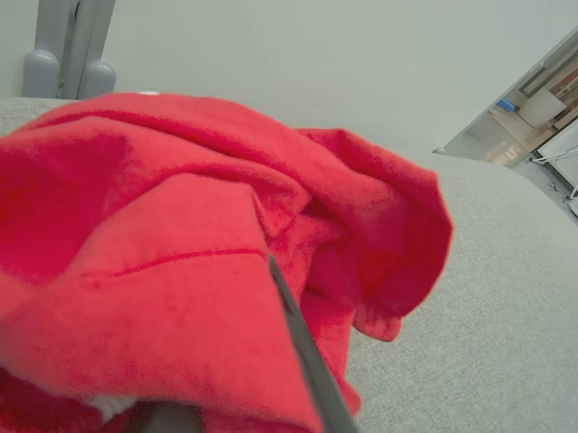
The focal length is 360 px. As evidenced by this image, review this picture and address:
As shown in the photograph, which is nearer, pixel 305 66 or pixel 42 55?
pixel 42 55

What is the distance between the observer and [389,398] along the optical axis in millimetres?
181

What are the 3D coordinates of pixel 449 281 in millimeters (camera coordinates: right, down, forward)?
(120, 50, 293)

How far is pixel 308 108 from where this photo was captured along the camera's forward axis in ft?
2.338

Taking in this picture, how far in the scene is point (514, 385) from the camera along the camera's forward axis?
250mm

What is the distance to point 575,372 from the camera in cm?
32.0

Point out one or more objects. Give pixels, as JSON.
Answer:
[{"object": "crumpled red cloth", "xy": [125, 245]}]

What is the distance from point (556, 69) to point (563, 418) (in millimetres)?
4762

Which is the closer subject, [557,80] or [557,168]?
[557,168]

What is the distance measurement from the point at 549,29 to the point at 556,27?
0.022 meters

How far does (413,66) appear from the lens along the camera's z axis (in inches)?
29.88

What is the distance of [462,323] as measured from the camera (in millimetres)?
265

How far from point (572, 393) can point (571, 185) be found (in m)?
3.632

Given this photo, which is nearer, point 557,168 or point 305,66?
point 305,66

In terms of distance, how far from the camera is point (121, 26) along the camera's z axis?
421 millimetres

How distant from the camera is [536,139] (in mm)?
3865

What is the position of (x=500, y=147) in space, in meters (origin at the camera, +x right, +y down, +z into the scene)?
(1.682, -0.553, 3.173)

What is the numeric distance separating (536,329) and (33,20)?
59.0cm
